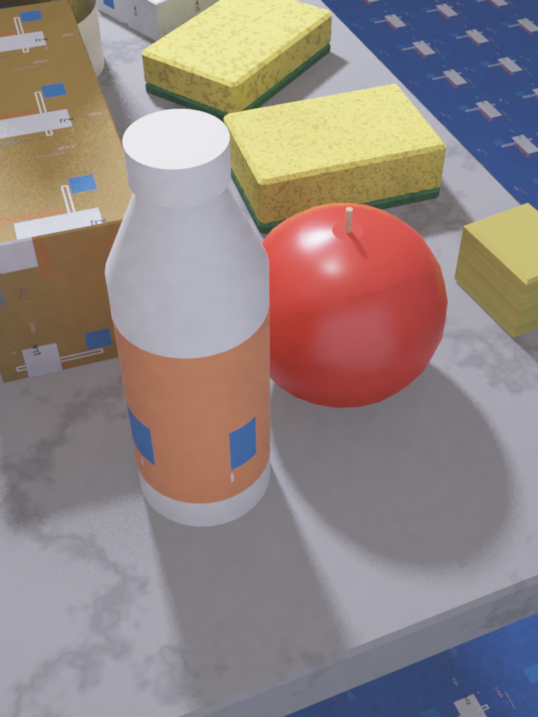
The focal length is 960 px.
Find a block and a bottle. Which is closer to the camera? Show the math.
Block: pixel (503, 267), depth ≈ 41.8 cm
Bottle: pixel (191, 323), depth ≈ 28.5 cm
Compare the depths: 28.5 < 41.8
Closer to the camera: bottle
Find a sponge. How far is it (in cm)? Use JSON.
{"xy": [237, 54], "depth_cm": 55.4}
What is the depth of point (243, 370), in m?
0.309
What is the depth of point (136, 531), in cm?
36.1
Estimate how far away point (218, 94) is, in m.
0.543
